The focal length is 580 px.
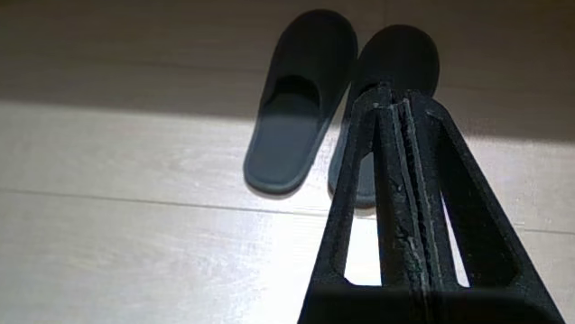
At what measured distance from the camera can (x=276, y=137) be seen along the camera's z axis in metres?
0.743

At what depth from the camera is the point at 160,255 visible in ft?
2.339

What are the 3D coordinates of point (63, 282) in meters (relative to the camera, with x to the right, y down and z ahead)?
(-0.255, 0.137, 0.709)

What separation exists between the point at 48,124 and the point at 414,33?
0.498 m

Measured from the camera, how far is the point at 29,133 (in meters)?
0.786

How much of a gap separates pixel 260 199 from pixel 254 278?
96 millimetres

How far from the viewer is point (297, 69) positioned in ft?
2.357

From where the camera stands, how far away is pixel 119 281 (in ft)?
2.314

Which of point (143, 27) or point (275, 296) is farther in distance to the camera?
point (143, 27)

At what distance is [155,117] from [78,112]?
0.101m

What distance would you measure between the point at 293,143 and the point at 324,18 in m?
0.184

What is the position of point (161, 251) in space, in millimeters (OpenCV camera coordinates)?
(-147, 104, 715)

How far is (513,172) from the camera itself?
0.718m

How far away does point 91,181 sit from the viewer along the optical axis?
75.4 centimetres

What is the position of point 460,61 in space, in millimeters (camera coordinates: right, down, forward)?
(242, -140, 784)

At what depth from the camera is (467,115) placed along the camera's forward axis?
29.42 inches

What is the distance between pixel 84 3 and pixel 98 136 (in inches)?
8.60

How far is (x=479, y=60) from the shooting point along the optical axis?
0.783m

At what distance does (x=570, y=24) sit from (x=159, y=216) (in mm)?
626

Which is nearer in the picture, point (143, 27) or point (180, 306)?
point (180, 306)
